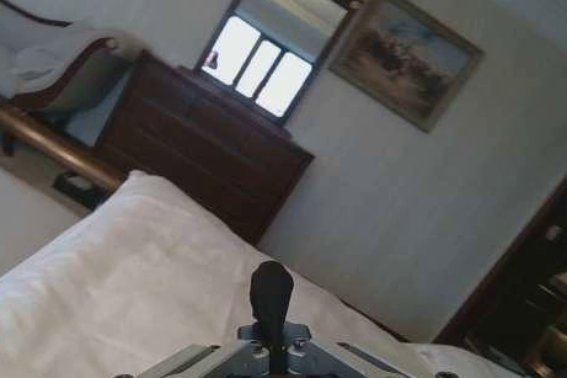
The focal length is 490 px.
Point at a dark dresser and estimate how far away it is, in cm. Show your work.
Location: (174, 126)
Endpoints: (119, 99), (288, 195)
Size in the image = √((288 − 119)² + (195 − 99)²) = 194 px
Actual size ≈ 113.9 cm
Distance from the camera = focal length × actual size / size in the image = 490 × 113.9 / 194 = 287.7 cm
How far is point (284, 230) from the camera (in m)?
3.441
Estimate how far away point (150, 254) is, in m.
0.957
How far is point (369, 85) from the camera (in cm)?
318.7
